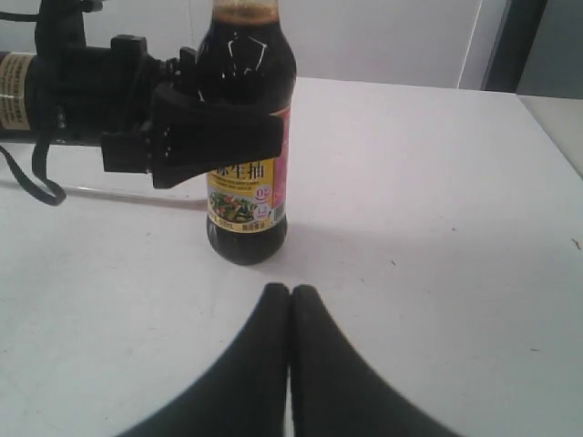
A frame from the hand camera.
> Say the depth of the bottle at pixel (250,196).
30.3 cm
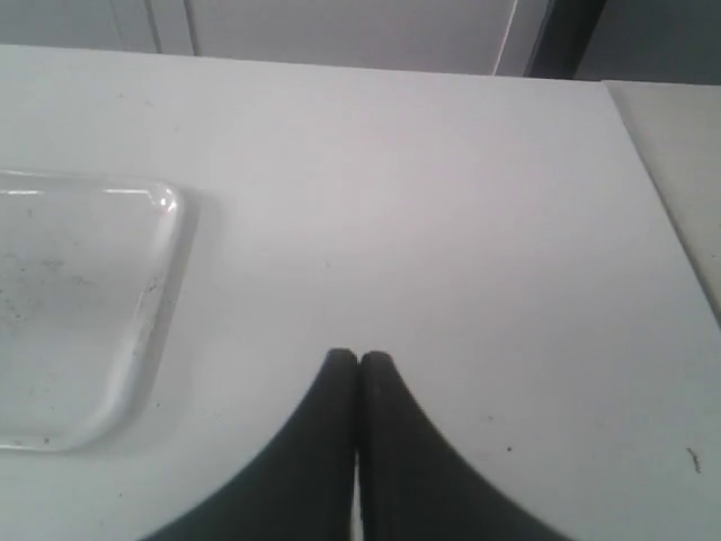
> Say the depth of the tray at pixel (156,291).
35.2 cm
